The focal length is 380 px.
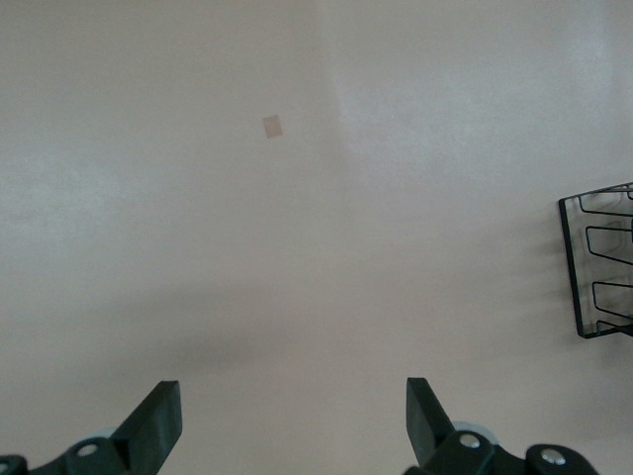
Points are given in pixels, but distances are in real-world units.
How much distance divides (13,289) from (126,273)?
0.559 ft

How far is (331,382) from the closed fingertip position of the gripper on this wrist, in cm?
46.5

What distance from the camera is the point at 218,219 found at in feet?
1.871

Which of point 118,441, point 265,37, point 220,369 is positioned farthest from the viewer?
point 220,369

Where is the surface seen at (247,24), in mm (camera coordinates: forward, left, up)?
(545, 103, 311)

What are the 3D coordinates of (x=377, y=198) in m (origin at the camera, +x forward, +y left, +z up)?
(0.575, -0.086, 0.065)

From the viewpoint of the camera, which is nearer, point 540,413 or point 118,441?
point 118,441

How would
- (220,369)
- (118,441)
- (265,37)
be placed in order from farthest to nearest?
1. (220,369)
2. (265,37)
3. (118,441)

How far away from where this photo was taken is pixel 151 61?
1.789 feet

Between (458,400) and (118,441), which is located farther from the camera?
(458,400)

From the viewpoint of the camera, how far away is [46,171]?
555 millimetres

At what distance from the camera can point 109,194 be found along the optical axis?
56.1 cm

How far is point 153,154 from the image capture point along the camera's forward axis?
55.8cm

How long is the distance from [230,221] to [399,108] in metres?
0.299

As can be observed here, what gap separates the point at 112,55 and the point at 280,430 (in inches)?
24.22

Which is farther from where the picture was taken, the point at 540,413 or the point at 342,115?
the point at 540,413

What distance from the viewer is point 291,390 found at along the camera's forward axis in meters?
0.599

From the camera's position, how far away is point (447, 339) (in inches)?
23.60

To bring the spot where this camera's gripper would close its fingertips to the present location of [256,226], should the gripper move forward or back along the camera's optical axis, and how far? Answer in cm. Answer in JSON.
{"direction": "forward", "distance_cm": 40.9}

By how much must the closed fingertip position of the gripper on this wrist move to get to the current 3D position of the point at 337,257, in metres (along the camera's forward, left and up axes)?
(0.417, -0.038, 0.038)

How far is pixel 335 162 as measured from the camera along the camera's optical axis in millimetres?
568

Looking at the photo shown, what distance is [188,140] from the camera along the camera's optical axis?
558mm

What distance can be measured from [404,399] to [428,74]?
0.498m

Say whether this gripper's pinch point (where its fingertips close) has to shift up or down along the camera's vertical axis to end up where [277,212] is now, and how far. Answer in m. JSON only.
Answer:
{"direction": "up", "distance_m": 0.106}

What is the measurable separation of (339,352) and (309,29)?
483mm

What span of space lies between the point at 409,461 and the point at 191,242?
492 mm

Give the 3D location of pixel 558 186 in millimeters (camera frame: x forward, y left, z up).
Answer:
(582, -366, 85)
